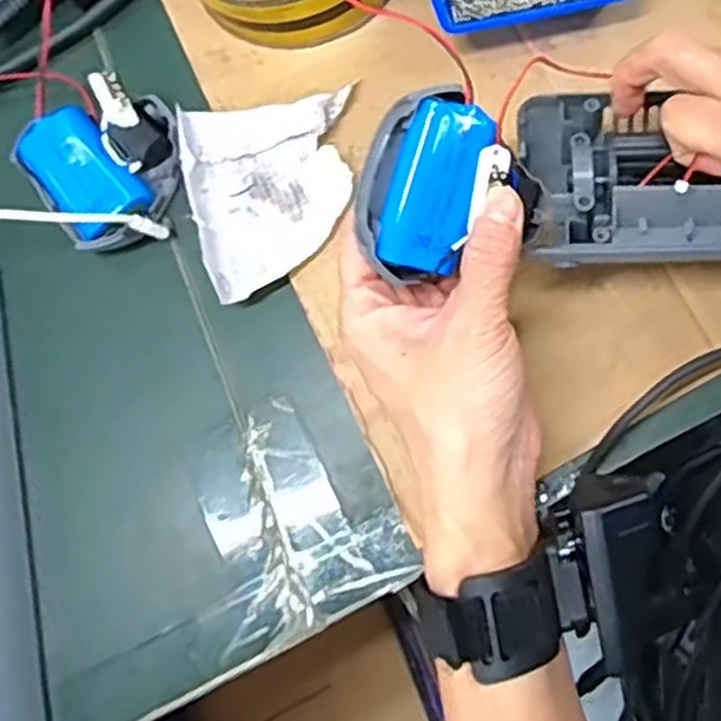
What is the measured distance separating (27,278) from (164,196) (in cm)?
8.0

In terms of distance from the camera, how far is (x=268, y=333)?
1.351 ft

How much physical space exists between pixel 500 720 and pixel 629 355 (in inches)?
6.18

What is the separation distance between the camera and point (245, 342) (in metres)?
0.41

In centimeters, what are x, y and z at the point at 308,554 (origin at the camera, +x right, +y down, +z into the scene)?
(-1.9, 8.1, 39.6)

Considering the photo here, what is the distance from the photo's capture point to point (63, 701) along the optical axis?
1.373ft

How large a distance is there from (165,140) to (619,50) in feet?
0.78

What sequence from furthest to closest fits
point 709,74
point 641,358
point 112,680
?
point 112,680 > point 641,358 > point 709,74

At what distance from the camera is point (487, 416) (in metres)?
0.30

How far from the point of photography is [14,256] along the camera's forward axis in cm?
45.0

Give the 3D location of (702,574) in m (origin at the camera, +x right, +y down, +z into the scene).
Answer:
(0.179, 0.110, 0.423)

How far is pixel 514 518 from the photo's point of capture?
1.026ft

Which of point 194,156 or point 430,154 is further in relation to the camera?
point 194,156

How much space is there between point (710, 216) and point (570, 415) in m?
0.11

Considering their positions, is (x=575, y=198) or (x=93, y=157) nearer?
(x=575, y=198)

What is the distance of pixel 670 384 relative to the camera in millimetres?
364

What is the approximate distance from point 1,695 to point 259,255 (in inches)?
8.07

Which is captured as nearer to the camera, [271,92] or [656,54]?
[656,54]

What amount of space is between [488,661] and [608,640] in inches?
2.31

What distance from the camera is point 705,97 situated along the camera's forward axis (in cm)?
28.7

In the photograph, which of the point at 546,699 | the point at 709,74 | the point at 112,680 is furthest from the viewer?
the point at 112,680

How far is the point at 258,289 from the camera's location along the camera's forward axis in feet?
1.33

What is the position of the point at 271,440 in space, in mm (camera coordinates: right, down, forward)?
(-37, 33, 408)
